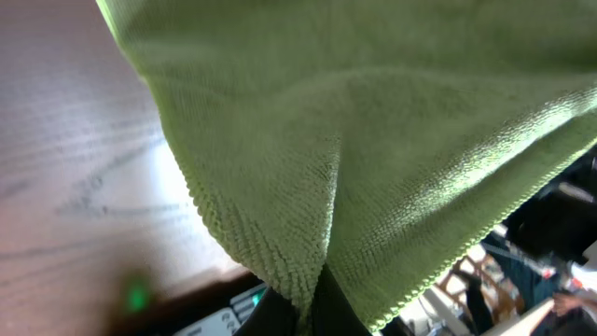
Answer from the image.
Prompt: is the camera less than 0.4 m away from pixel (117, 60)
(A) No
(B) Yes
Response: (B) Yes

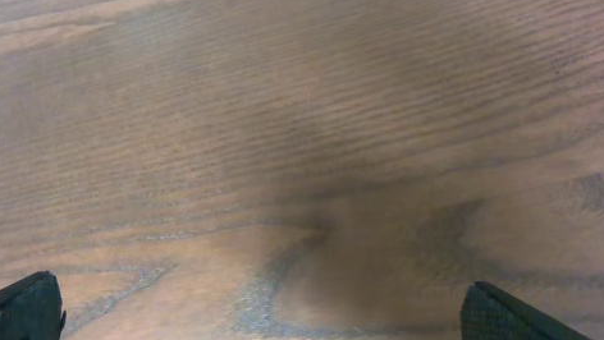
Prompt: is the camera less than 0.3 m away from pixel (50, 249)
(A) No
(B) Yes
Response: (B) Yes

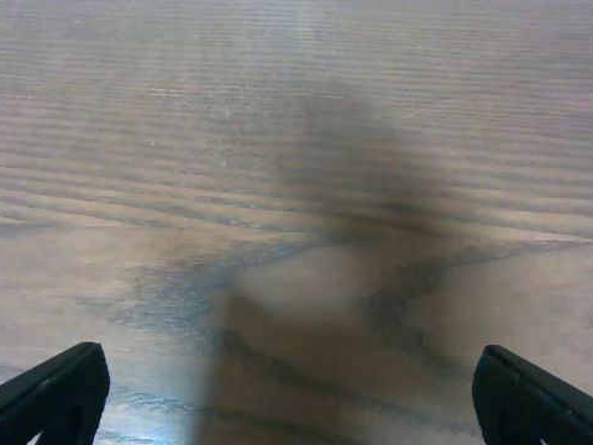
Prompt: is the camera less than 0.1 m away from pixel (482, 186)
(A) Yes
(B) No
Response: (B) No

